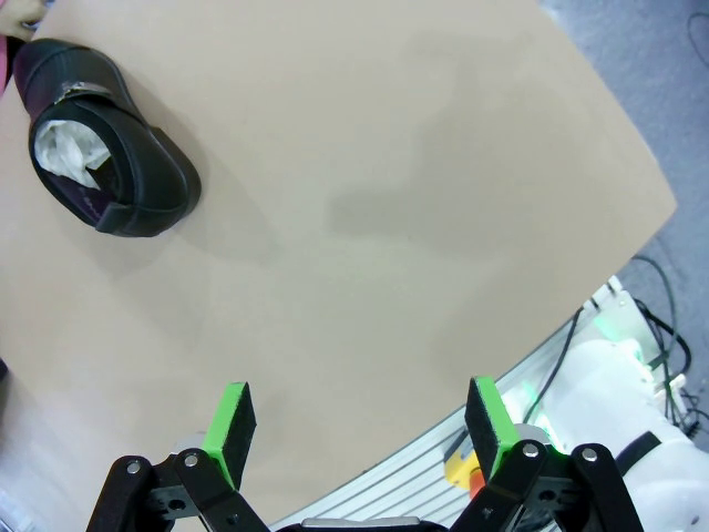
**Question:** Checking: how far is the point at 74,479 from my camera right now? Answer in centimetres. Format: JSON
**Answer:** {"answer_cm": 46.6}

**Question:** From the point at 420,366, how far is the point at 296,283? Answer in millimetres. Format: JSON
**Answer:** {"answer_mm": 133}

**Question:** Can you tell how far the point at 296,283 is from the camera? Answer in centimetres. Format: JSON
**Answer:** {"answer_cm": 33.9}

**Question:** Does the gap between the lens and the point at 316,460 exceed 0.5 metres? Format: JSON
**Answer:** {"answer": false}

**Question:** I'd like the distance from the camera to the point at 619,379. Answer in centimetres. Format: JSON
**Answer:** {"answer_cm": 38.5}

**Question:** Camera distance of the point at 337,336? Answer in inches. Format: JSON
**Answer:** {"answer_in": 13.8}

